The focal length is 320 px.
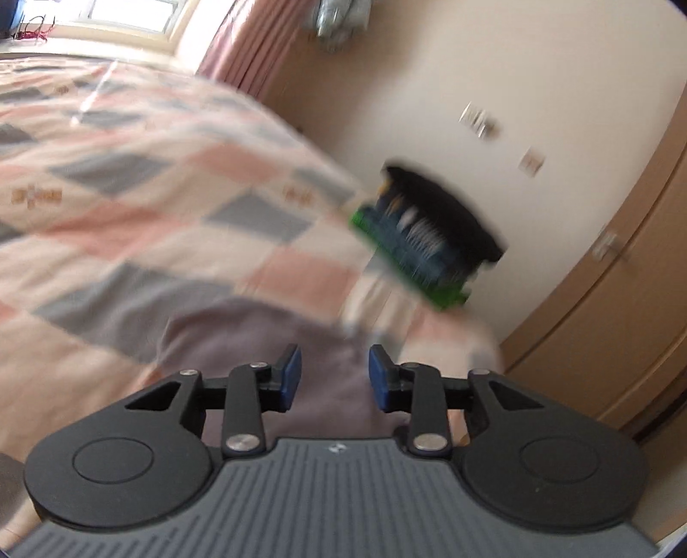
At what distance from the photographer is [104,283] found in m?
0.263

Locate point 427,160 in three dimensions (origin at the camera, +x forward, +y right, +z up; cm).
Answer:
(155.2, 47.1, 57.6)

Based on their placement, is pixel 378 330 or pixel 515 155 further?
pixel 515 155

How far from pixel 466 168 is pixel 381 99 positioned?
0.667m

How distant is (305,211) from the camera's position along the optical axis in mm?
612

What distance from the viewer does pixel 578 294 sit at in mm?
1061

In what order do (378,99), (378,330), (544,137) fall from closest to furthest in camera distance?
(378,330) < (544,137) < (378,99)

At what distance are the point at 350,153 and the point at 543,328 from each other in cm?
142.6

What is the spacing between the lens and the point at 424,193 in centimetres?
59.5

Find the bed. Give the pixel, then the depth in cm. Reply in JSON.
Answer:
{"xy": [129, 223], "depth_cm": 35.4}

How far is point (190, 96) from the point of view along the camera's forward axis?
2.831 feet

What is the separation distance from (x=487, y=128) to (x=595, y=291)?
933 mm

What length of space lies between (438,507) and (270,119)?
1208 millimetres

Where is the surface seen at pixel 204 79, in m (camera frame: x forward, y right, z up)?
(1.100, -0.569, 0.820)

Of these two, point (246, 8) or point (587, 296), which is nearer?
point (587, 296)

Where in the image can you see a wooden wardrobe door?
(623, 279)

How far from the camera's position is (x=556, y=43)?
104.4cm

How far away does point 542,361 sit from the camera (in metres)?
1.174

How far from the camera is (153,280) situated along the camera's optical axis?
0.305m
